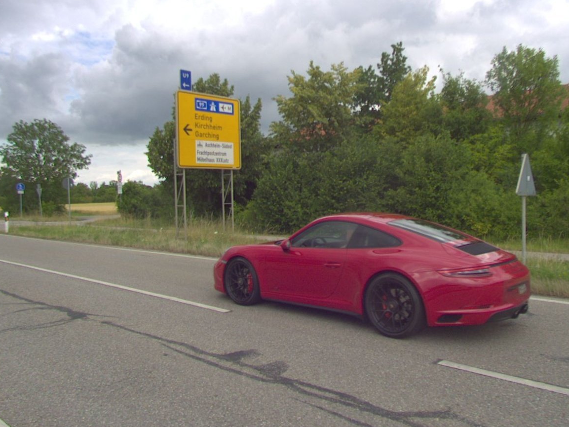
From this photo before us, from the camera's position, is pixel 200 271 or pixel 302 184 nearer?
pixel 200 271

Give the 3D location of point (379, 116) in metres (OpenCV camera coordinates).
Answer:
(5.26, -5.22, 26.91)

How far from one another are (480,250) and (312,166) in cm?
1703

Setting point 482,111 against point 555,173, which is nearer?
point 555,173

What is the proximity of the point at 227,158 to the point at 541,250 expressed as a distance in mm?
13270

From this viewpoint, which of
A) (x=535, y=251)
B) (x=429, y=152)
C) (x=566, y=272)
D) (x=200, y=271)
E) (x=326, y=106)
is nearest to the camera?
(x=566, y=272)

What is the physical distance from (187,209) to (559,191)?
19.1 metres

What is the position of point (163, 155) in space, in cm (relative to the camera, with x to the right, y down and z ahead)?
(-676, -317, 2759)

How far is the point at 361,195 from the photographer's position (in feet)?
62.4

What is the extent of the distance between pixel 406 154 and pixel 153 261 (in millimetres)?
9995

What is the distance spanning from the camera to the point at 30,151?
42.7 meters

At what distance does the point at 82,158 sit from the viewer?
154ft

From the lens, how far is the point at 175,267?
10671 millimetres

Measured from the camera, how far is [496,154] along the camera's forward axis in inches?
752

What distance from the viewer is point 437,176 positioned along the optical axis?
16.8 metres

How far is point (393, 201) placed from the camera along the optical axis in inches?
719

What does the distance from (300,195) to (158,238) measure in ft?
23.4

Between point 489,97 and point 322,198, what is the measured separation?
8.78 m

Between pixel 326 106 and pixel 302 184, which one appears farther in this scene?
pixel 326 106

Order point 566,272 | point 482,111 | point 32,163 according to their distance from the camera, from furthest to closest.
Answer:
point 32,163
point 482,111
point 566,272

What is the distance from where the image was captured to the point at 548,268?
14.2 ft

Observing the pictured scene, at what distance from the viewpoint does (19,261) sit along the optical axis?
1225 centimetres

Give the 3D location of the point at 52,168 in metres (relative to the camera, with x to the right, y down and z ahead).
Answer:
(-20.94, -3.94, 44.88)
